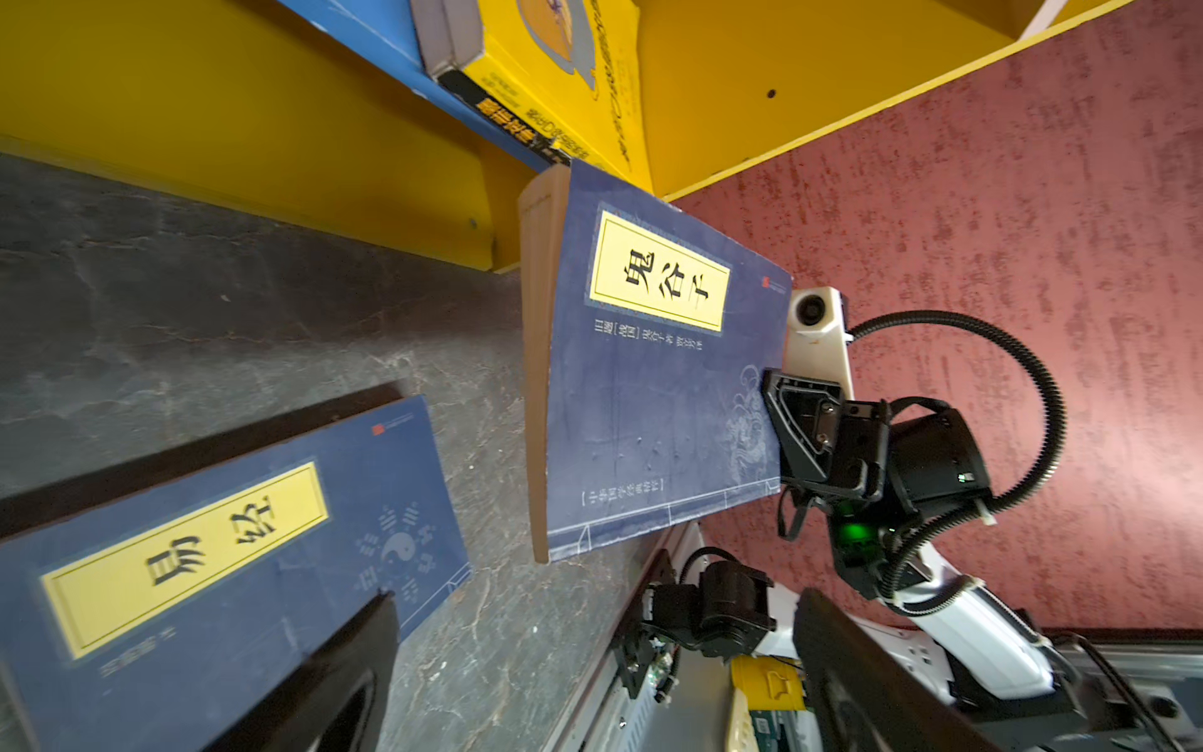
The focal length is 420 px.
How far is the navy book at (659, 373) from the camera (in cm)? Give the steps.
Actual span ≈ 13.3 cm
Edge pixels: (654, 198), (664, 527)
Apparent span = √((664 − 654)² + (527 − 198)²) = 329 px
Distance = focal length × actual span ÷ apparent span = 420 × 13.3 ÷ 329 = 17.0 cm
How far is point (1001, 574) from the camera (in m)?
0.653
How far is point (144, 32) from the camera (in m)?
0.199
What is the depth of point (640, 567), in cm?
57.3
